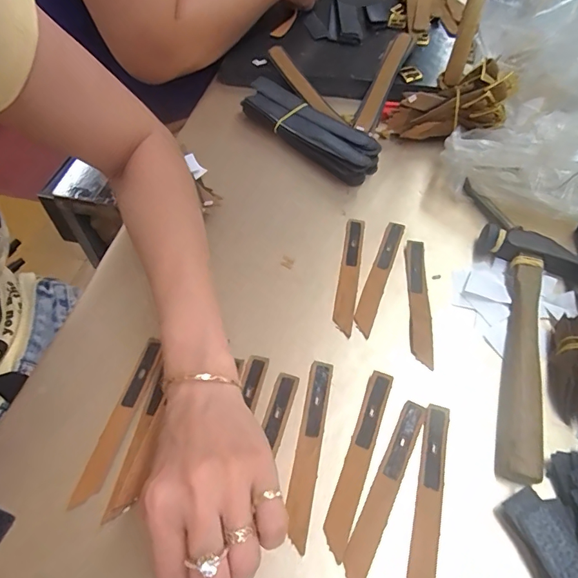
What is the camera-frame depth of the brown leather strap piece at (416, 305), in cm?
37.0
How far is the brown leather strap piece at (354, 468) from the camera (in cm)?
30.0
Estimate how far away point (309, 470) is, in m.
0.30
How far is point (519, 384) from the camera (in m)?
0.32
